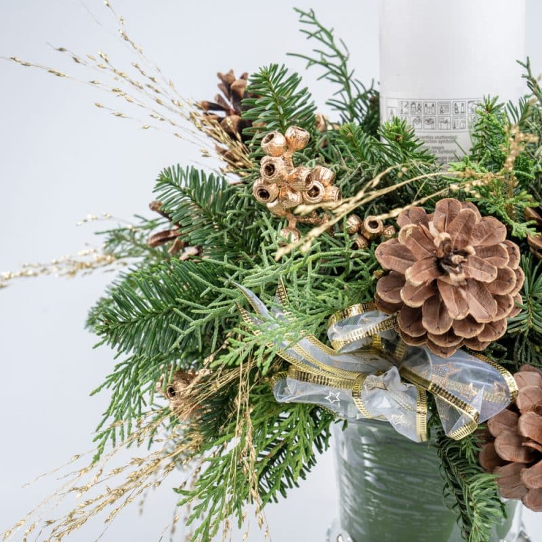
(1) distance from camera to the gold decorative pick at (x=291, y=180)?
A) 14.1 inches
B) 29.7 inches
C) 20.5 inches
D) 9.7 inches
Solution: C
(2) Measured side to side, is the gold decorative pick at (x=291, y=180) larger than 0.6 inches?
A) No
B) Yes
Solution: B
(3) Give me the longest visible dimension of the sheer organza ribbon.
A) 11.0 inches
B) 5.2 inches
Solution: B
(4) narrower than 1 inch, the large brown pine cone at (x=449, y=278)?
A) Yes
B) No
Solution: B
